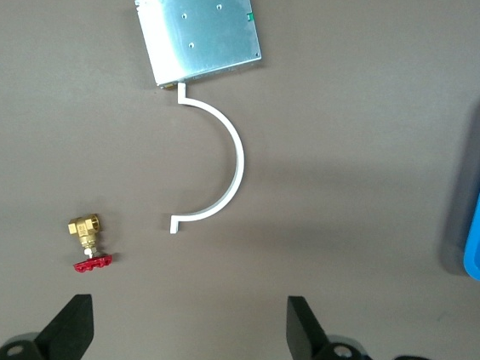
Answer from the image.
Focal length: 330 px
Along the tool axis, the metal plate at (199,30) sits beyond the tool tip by 0.242 m.
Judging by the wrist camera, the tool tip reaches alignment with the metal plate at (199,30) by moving up.
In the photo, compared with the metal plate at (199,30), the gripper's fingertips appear lower.
